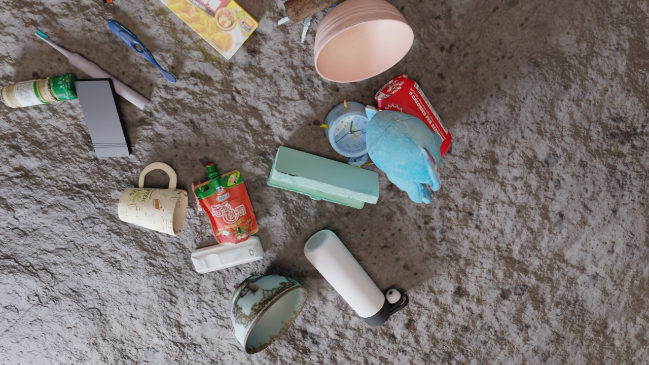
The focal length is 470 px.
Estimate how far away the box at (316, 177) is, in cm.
82.6
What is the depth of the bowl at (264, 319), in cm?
87.8
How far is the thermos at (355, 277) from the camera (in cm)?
89.9
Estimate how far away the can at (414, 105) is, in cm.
77.5
